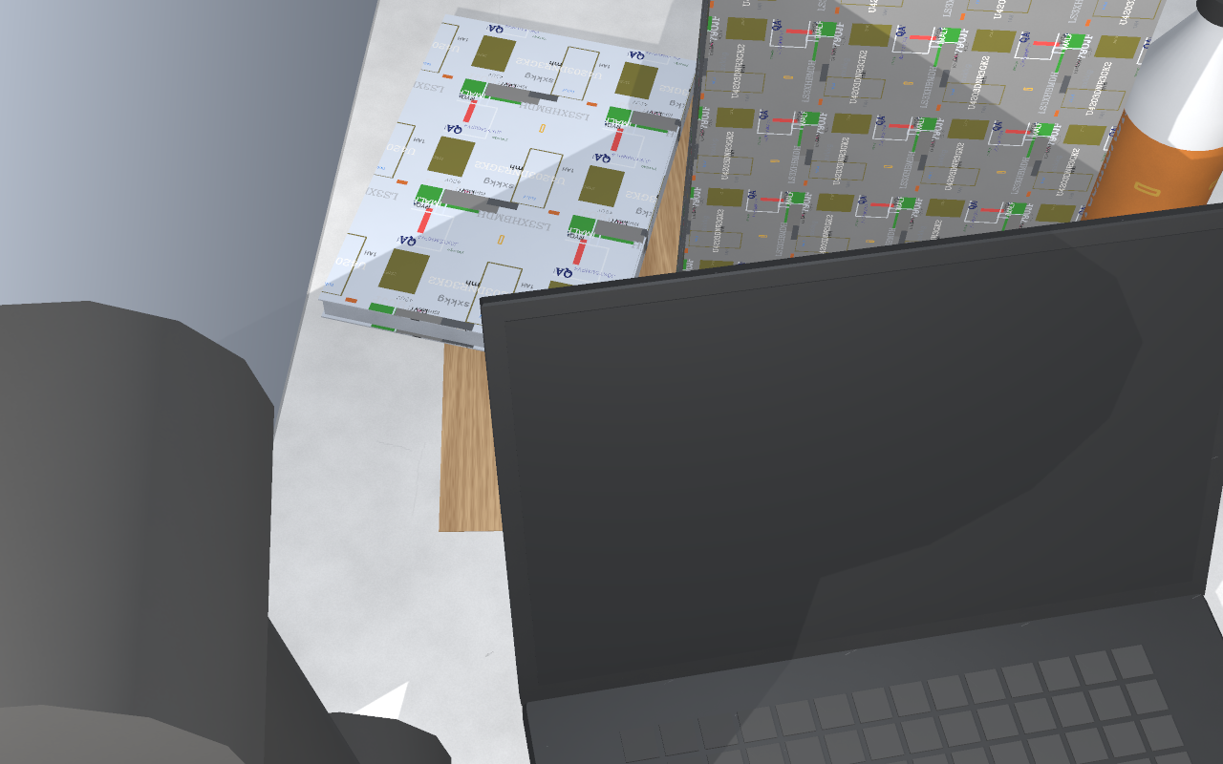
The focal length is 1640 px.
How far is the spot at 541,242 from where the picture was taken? approximately 94.7 centimetres
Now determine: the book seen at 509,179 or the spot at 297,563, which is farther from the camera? the book seen at 509,179
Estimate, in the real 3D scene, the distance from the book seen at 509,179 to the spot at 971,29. approximately 34.4 centimetres
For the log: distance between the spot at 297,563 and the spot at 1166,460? approximately 43.2 centimetres
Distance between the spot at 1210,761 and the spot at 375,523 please approximately 42.7 centimetres
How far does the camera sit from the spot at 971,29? approximately 71.0 centimetres
